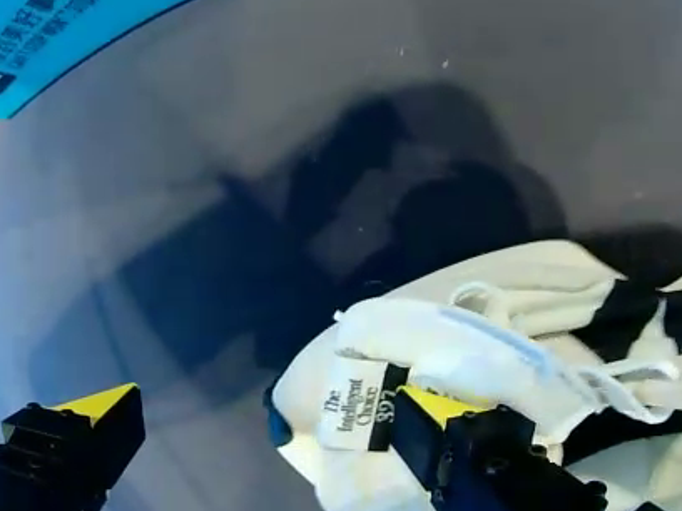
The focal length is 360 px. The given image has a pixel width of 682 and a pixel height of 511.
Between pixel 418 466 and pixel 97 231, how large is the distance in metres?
0.253

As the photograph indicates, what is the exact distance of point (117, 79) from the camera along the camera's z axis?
0.205 metres

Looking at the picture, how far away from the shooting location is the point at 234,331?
187 mm

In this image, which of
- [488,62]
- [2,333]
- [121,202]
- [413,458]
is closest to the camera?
[413,458]

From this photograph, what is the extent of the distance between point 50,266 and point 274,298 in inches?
9.15

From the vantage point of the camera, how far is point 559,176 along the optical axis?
0.139 meters

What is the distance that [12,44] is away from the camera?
5.89 inches

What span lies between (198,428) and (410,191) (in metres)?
0.194

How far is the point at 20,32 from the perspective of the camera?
0.469 feet

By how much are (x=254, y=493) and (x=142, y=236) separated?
0.188 meters

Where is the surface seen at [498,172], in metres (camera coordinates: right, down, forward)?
(0.073, -0.037, 0.147)

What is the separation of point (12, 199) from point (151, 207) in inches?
9.87

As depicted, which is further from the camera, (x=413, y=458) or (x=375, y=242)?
(x=375, y=242)

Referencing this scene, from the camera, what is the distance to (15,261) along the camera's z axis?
264 millimetres

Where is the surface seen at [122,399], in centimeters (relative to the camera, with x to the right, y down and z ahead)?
(-6.0, 4.2, 8.1)

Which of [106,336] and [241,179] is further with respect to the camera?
[106,336]

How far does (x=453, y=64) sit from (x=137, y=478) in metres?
0.373

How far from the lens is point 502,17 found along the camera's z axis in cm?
13.8

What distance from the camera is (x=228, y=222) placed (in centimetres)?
18.4

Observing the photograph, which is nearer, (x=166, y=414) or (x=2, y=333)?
(x=166, y=414)

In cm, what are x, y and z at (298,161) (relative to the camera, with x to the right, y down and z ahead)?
(-2.0, -4.7, 17.2)

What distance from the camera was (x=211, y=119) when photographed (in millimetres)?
184

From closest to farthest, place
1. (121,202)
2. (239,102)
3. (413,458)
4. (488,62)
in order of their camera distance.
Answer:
(413,458) → (488,62) → (239,102) → (121,202)
